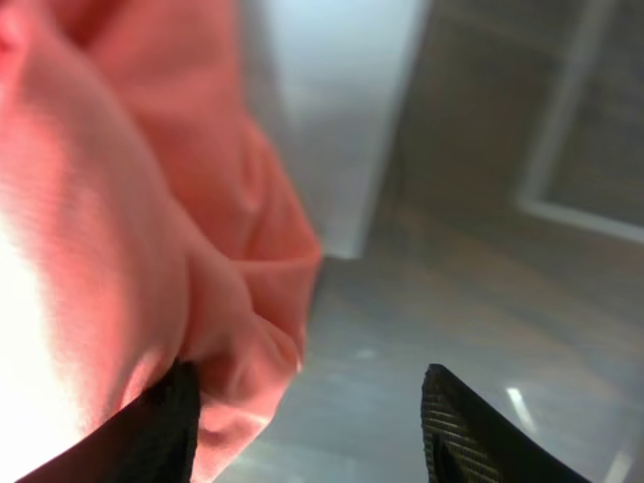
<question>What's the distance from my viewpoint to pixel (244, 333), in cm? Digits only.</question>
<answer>10.6</answer>
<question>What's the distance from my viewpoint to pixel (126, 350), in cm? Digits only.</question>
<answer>8.9</answer>
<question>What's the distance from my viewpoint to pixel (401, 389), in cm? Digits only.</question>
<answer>13.3</answer>
